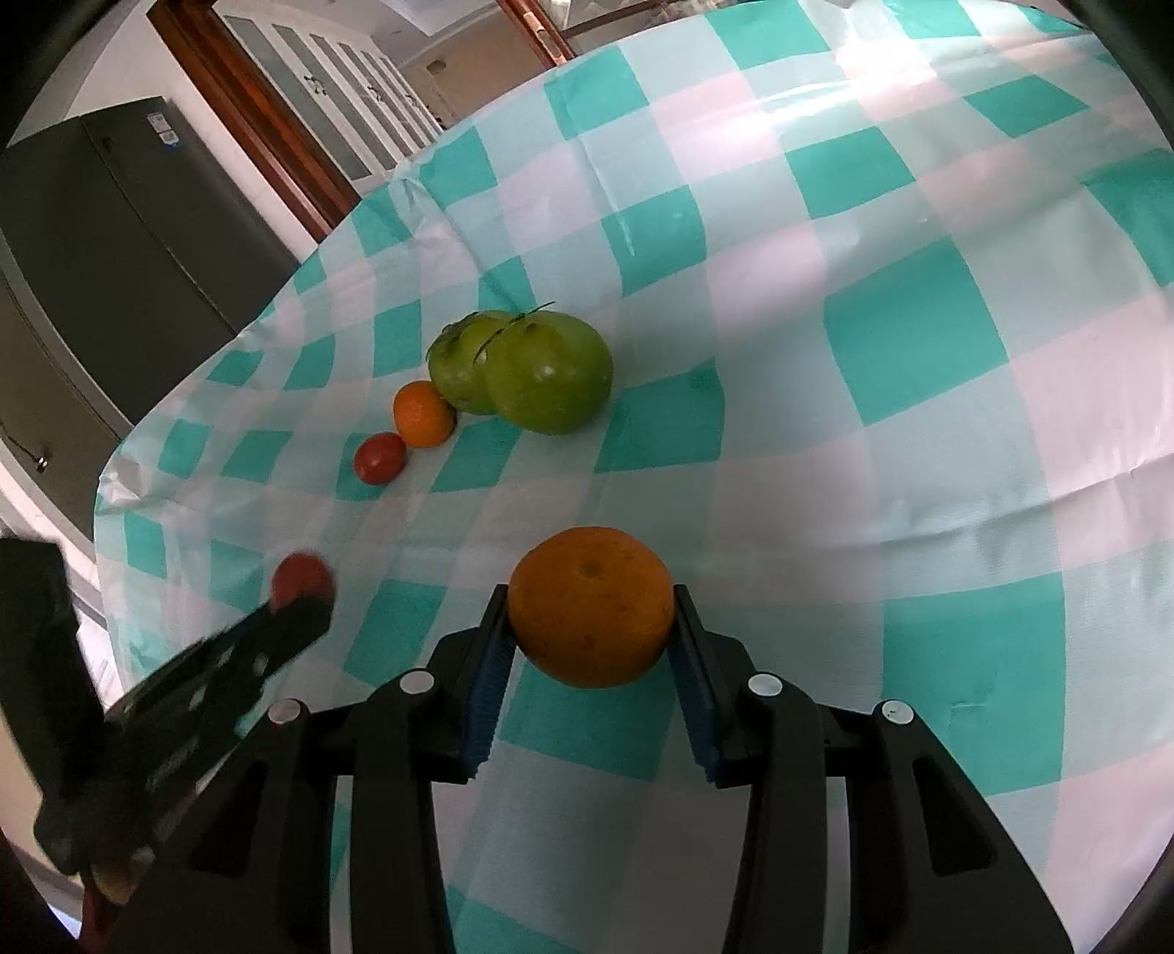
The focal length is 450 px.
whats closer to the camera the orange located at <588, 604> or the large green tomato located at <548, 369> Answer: orange
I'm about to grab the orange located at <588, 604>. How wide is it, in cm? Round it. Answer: 4
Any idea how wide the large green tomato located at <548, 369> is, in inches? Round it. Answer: 2
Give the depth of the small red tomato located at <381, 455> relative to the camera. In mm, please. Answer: 276
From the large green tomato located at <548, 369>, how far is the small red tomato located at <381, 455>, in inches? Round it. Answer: 6
